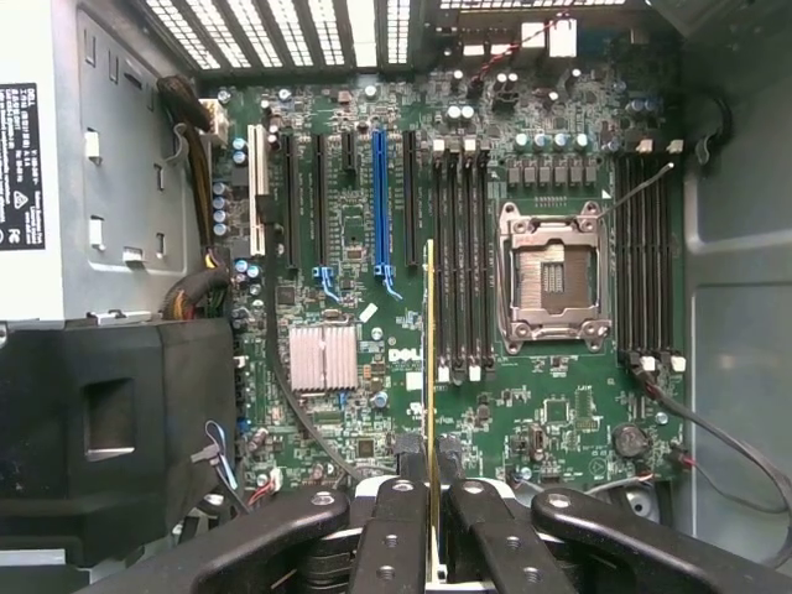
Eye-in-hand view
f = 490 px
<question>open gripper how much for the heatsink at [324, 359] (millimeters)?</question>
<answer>44 millimeters</answer>
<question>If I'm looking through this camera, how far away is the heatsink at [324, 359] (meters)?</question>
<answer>0.332 meters</answer>
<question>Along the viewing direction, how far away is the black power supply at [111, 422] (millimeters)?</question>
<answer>207 millimeters</answer>
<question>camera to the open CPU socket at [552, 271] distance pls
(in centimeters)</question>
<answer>33.5 centimeters</answer>
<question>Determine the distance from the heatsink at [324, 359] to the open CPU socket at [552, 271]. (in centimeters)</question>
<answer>16.7 centimeters</answer>
